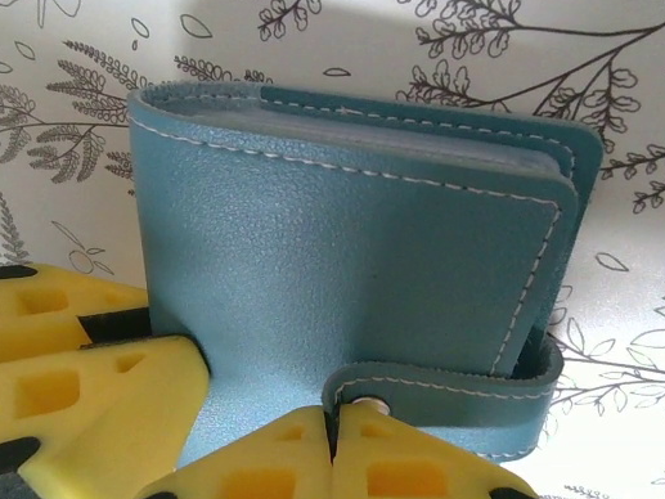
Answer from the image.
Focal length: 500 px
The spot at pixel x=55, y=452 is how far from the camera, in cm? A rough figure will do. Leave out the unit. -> 7
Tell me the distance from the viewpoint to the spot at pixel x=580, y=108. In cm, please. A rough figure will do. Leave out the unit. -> 8
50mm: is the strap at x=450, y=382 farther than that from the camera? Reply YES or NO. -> YES
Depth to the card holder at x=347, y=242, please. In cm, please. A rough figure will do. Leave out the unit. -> 8
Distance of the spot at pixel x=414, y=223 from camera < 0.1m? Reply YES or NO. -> YES
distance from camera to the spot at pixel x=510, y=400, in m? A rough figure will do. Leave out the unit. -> 0.09
